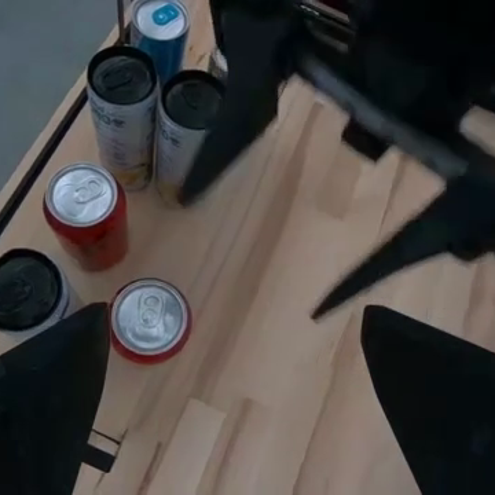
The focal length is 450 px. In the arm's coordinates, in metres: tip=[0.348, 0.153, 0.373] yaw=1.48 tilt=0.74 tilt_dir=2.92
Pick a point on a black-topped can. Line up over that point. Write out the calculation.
Black-topped can: pixel (22, 292)
Spot straight below the gripper: (177, 408)
Gap right in the picture ~ -0.110 m
Gap up in the picture ~ 0.060 m
Picture right, in the arm's axes = (cos(yaw), sin(yaw)) = (cos(1.48), sin(1.48)) = (0.091, 0.996)
Picture up, in the arm's axes = (-sin(yaw), cos(yaw)) = (-0.996, 0.091)
Move = gap right * picture right + gap up * picture up = -0.110 * (0.091, 0.996) + 0.060 * (-0.996, 0.091) = (-0.070, -0.104) m
Goal = tip + move = (0.348, 0.153) + (-0.070, -0.104) = (0.278, 0.049) m
Distance to move = sqrt((-0.070)**2 + (-0.104)**2) = 0.125 m
Lined up to begin with (within 0.02 m)? 0.125 >= 0.02, so no
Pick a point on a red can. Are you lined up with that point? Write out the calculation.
Red can: pixel (147, 319)
Spot straight below the gripper: (177, 408)
Gap right in the picture ~ -0.031 m
Gap up in the picture ~ 0.052 m
Picture right, in the arm's axes = (cos(yaw), sin(yaw)) = (cos(1.48), sin(1.48)) = (0.091, 0.996)
Picture up, in the arm's axes = (-sin(yaw), cos(yaw)) = (-0.996, 0.091)
Move = gap right * picture right + gap up * picture up = -0.031 * (0.091, 0.996) + 0.052 * (-0.996, 0.091) = (-0.055, -0.026) m
Goal = tip + move = (0.348, 0.153) + (-0.055, -0.026) = (0.293, 0.127) m
Distance to move = sqrt((-0.055)**2 + (-0.026)**2) = 0.061 m
Lined up (within 0.02 m)? 0.061 >= 0.02, so no
